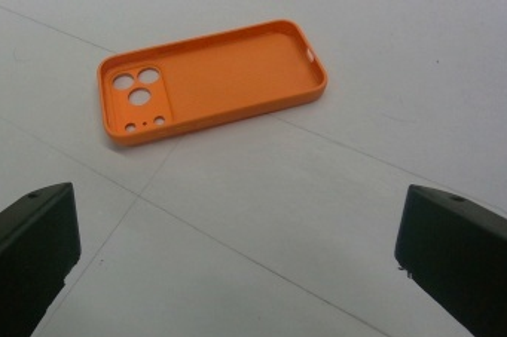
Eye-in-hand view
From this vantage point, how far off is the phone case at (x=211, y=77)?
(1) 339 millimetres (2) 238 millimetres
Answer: 2
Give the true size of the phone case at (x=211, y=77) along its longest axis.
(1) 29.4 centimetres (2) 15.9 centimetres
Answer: 2
